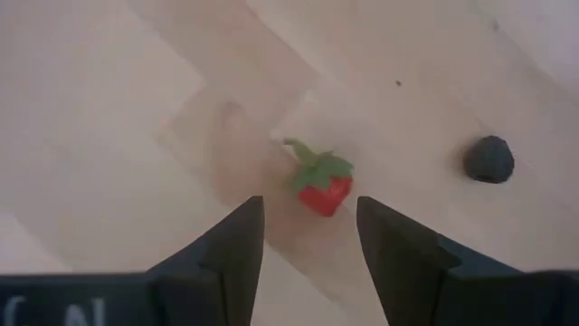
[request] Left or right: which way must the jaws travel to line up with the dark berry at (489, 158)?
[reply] right
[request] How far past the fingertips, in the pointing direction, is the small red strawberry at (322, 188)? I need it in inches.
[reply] 1.6 in
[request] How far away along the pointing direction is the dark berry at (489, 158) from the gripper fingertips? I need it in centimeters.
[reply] 6.0 cm
